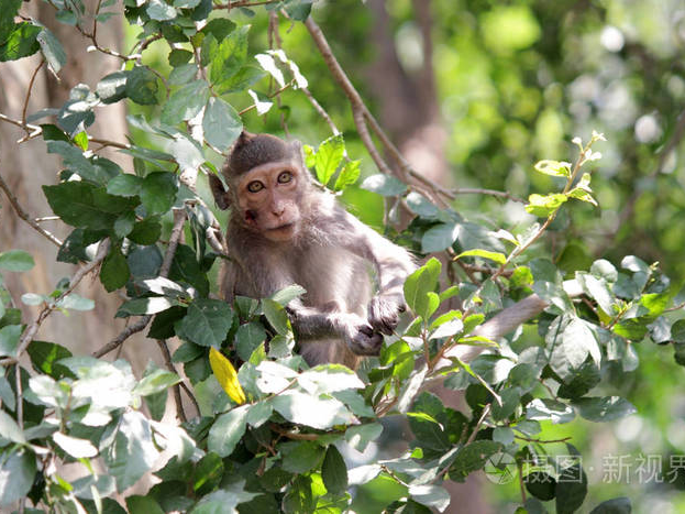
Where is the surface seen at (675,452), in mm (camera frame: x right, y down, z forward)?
(3034, 1782, 16202)

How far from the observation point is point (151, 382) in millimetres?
4500

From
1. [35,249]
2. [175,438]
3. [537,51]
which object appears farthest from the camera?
[537,51]

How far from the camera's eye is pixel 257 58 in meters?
6.70

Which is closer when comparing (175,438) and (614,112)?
(175,438)

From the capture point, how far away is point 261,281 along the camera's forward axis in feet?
29.3

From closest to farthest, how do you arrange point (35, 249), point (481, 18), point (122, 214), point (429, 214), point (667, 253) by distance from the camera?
1. point (122, 214)
2. point (429, 214)
3. point (35, 249)
4. point (667, 253)
5. point (481, 18)

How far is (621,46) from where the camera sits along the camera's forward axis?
1556cm

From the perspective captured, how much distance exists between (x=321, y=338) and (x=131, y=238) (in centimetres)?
251

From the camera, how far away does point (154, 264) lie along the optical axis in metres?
6.84

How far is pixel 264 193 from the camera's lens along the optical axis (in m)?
8.48

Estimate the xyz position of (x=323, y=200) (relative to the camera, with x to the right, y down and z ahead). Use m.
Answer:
(-0.10, -0.29, 9.33)

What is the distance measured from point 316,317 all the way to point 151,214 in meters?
2.86

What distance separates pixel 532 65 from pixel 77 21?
1076cm

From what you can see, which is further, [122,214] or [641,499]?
[641,499]

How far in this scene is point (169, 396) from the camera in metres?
9.22

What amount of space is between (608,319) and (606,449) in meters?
13.7

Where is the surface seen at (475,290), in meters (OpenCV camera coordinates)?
(0.57, 0.14, 7.56)

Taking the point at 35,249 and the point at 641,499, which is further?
the point at 641,499

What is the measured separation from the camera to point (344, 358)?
9.52 m

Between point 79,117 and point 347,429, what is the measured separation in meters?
1.88

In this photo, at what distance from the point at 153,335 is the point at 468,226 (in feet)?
6.55

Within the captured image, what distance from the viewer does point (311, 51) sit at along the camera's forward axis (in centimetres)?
1963
